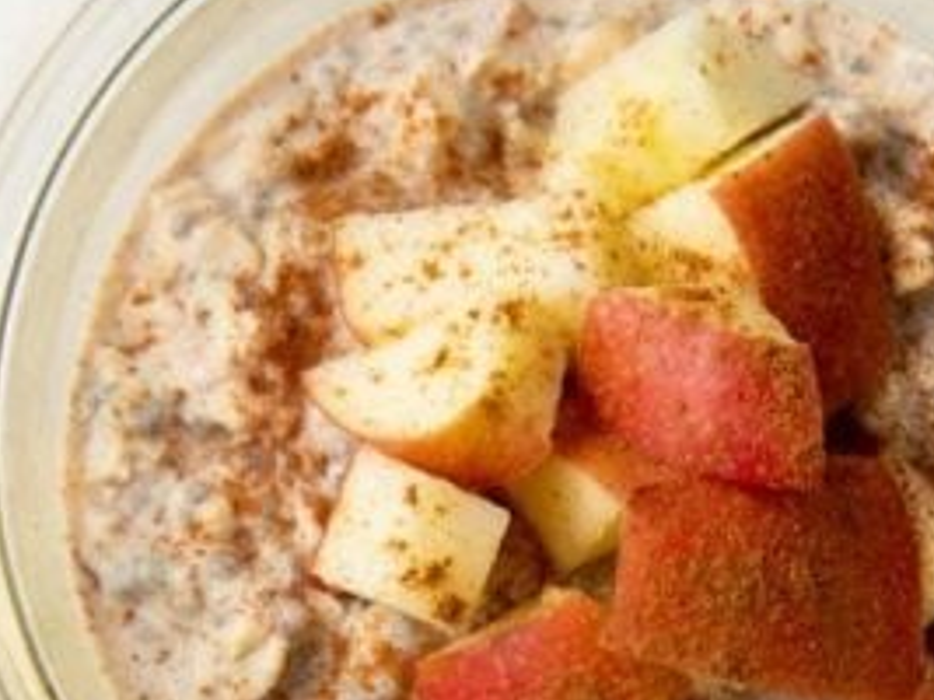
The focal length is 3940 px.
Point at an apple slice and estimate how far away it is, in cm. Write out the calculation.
Position in the image: (778, 589)
Edge pixels: (620, 561), (921, 614)
Apparent size = sqrt((921 - 620)^2 + (614 - 561)^2) = 306 px
Actual size ≈ 2.5 cm
Distance from the camera = focal length * actual size / apparent size = 3940 * 2.5 / 306 = 32.2 cm
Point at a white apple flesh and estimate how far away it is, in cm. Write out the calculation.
Position in the image: (453, 397)
Edge pixels: (316, 400), (557, 390)
Apparent size = sqrt((557 - 316)^2 + (400 - 390)^2) = 241 px
Actual size ≈ 2.0 cm
Distance from the camera = focal length * actual size / apparent size = 3940 * 2.0 / 241 = 32.7 cm
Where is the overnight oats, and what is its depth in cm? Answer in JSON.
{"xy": [613, 484], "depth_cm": 33.4}
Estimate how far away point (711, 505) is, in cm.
32.7
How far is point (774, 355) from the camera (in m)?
0.325
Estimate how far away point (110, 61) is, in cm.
36.4
